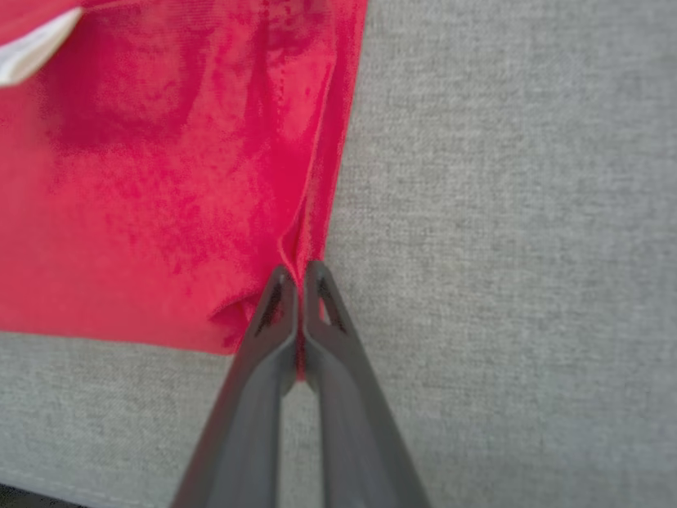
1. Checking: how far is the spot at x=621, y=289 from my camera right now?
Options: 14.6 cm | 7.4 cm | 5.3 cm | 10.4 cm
10.4 cm
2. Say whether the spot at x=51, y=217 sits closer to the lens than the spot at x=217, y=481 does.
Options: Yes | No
No
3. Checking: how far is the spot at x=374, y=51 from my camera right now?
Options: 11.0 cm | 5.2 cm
11.0 cm
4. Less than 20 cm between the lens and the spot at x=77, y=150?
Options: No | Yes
Yes
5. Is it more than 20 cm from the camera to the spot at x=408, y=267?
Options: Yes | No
No
